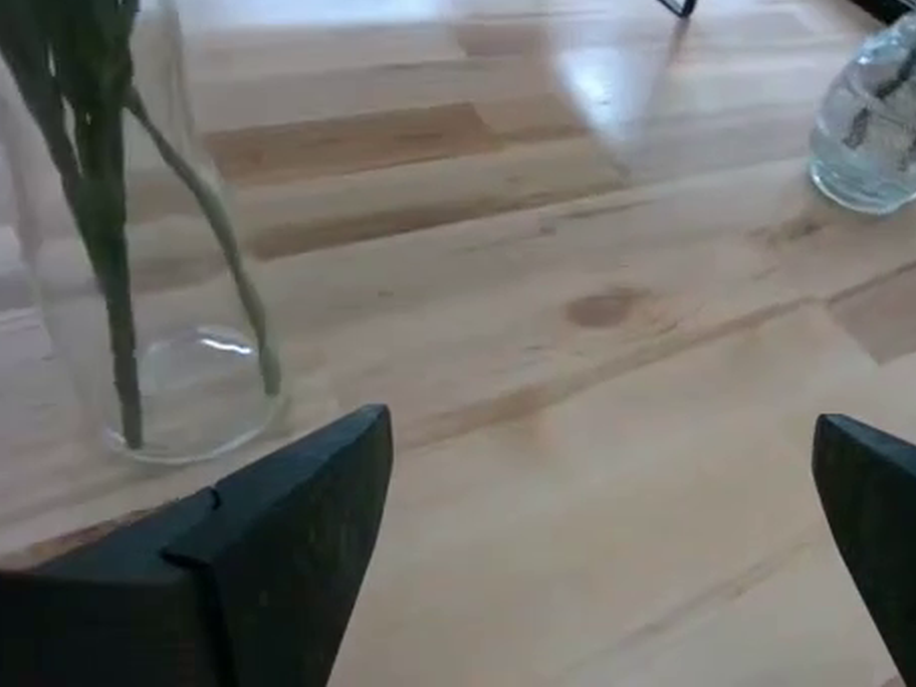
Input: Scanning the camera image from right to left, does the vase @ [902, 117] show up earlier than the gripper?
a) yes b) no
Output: a)
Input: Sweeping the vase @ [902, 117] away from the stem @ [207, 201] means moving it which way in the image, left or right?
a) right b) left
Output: a)
